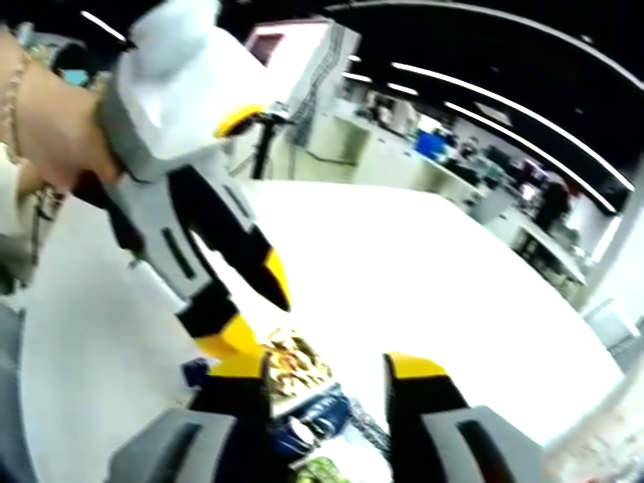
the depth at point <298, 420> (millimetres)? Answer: Roughly 154 millimetres.
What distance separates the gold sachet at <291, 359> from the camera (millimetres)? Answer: Roughly 201 millimetres.
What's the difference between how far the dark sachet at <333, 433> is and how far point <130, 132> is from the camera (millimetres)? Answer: Roughly 77 millimetres.
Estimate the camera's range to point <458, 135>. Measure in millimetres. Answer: Roughly 4930 millimetres.
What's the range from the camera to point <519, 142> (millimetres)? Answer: Roughly 3858 millimetres.
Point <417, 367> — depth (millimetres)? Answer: Roughly 86 millimetres.
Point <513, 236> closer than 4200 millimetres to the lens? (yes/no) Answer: Yes.
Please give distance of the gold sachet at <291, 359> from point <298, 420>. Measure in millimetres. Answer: Roughly 57 millimetres.
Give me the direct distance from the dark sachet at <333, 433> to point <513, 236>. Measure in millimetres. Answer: Roughly 2235 millimetres.
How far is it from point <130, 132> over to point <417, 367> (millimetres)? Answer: Roughly 150 millimetres.
